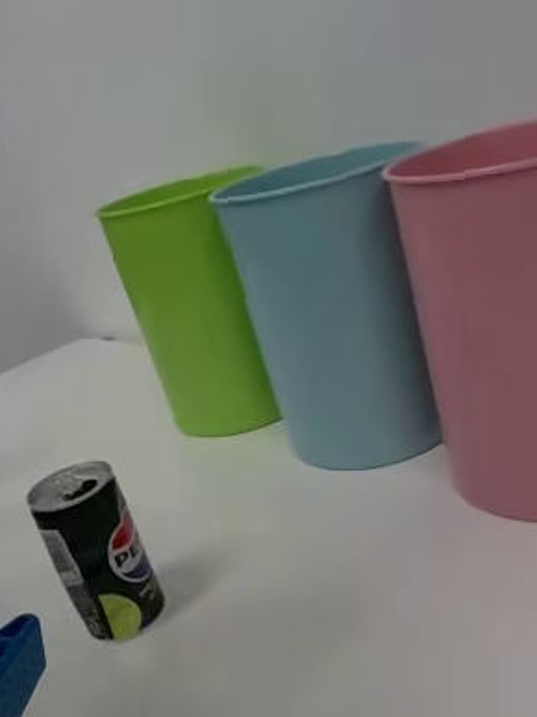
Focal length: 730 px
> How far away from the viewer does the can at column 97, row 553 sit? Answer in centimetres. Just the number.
42.8
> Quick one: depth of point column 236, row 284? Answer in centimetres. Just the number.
64.6
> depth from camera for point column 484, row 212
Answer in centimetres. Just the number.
37.6
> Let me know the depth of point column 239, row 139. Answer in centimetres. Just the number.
74.2
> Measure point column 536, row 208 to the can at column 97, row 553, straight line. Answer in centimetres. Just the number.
30.9
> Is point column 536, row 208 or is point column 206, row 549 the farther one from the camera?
point column 206, row 549
